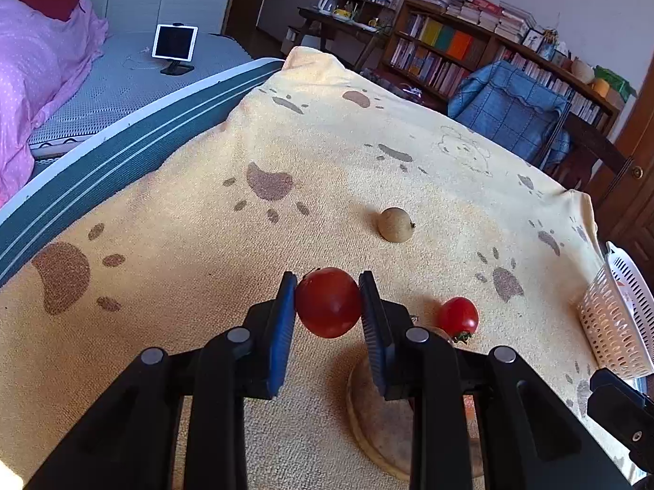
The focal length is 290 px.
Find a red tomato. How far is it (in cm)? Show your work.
Pixel: (329, 303)
Endpoints: (299, 317), (358, 287)
Apparent size = sqrt((358 - 299)**2 + (317 - 287)**2) = 66 px
Actual size ~ 2.7 cm
Depth = focal length * actual size / apparent size = 290 * 2.7 / 66 = 11.9 cm
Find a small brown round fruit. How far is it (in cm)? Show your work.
Pixel: (394, 225)
Endpoints: (383, 210), (406, 241)
Apparent size = sqrt((406 - 383)**2 + (241 - 210)**2) = 39 px
Actual size ~ 2.9 cm
Depth = focal length * actual size / apparent size = 290 * 2.9 / 39 = 21.6 cm
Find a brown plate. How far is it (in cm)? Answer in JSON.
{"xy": [380, 428], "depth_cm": 10.0}
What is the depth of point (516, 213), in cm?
31.8
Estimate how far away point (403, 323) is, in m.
0.086
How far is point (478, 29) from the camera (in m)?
1.287
